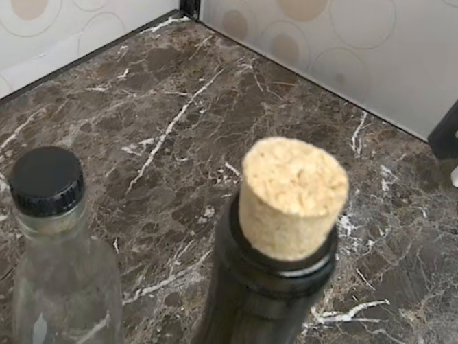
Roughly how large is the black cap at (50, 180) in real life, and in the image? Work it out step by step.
Real size ≈ 2.8 cm
Edge pixels: (9, 183), (83, 179)
Size in the image = √((83 - 9)² + (183 - 179)²) = 74 px
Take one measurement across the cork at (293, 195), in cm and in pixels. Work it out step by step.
Real size ≈ 2.4 cm
Edge pixels: (287, 261), (299, 140)
Size in the image = √((299 - 287)² + (261 - 140)²) = 122 px
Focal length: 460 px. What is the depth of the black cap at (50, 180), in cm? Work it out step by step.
Depth = focal length · real size / size in the image = 460 · 2.8 / 74 = 17.4 cm
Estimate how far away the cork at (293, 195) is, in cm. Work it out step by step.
Depth = focal length · real size / size in the image = 460 · 2.4 / 122 = 9.0 cm
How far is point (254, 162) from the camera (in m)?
0.097
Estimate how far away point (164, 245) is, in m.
0.490
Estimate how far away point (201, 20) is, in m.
0.902
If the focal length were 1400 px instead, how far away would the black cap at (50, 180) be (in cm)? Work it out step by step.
Depth = focal length · real size / size in the image = 1400 · 2.8 / 74 = 53.0 cm
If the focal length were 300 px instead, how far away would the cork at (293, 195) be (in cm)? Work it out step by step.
Depth = focal length · real size / size in the image = 300 · 2.4 / 122 = 5.9 cm
